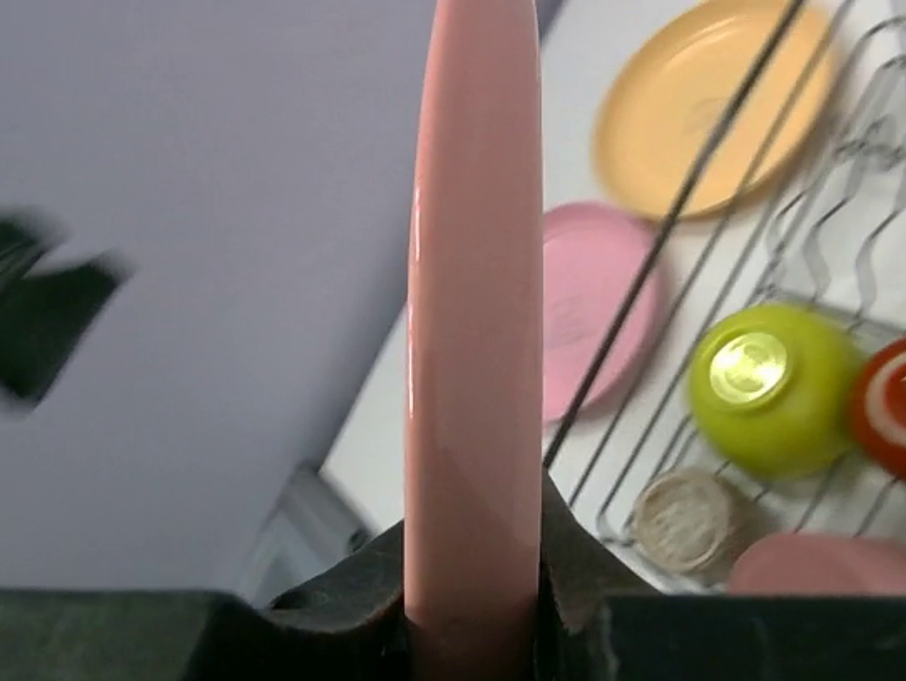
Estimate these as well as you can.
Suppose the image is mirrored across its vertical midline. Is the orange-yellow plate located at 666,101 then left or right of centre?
left
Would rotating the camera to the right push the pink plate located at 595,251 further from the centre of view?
no
